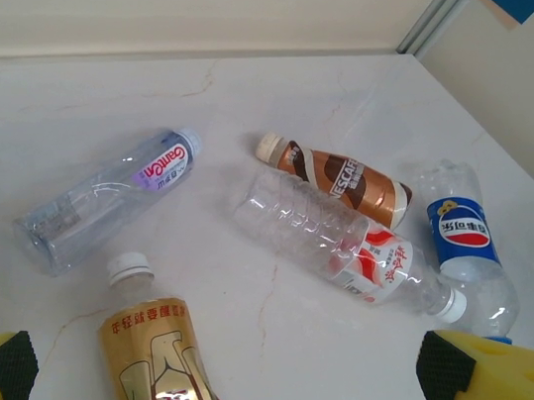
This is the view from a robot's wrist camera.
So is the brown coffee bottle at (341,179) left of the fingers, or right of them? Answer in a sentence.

In the photo, the brown coffee bottle at (341,179) is found to the right of the gripper.

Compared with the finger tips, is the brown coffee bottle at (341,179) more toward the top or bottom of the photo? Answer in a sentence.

The brown coffee bottle at (341,179) is closer to the top edge than the finger tips.

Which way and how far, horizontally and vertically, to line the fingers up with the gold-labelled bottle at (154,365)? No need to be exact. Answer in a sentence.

Getting the TCP in line with the gold-labelled bottle at (154,365) takes 4 cm left and 11 cm down.

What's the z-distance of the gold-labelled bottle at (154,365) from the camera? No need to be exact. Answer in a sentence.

From the viewpoint of this photo, the gold-labelled bottle at (154,365) is 22 cm away.

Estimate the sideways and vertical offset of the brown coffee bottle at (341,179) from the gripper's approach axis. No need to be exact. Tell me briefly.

It's 12 cm right and 7 cm down.

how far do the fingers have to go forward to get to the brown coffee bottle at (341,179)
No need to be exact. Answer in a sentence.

The approach depth from the fingertips to the brown coffee bottle at (341,179) is about 29 cm.

